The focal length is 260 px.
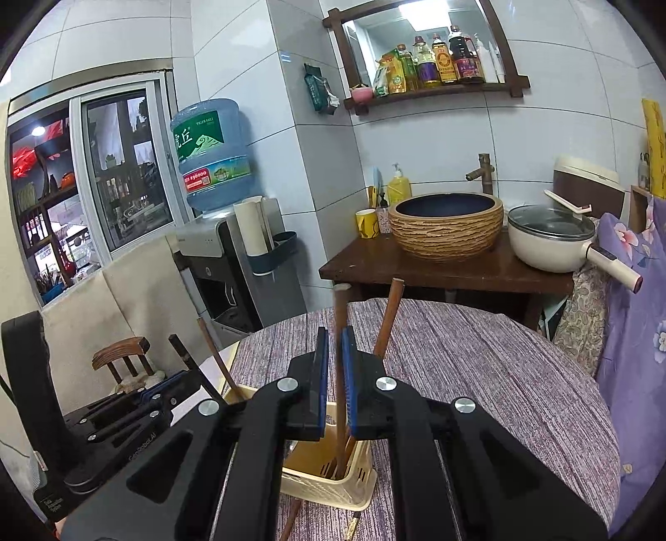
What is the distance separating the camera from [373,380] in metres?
0.083

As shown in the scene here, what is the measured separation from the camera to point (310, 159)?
2.612 ft

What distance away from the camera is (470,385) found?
12.54 inches

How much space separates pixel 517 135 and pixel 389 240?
674 mm

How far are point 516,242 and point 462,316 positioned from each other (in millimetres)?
287

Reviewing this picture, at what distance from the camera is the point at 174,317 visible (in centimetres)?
87.1

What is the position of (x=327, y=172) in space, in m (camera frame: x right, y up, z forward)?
(-0.021, 0.349, 0.879)

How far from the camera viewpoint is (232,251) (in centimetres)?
74.2

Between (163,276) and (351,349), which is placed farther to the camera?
(163,276)

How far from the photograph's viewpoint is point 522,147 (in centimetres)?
69.0

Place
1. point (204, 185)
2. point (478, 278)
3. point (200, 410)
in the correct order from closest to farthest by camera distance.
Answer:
point (200, 410) → point (478, 278) → point (204, 185)

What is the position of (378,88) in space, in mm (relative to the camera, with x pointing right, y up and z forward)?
(170, 688, 793)

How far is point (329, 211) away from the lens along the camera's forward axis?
902mm

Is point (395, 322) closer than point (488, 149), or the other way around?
point (395, 322)

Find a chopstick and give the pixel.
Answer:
(341,308)

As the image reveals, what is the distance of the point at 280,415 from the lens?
65mm

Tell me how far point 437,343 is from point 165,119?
1214 millimetres

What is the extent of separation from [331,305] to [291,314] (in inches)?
6.50
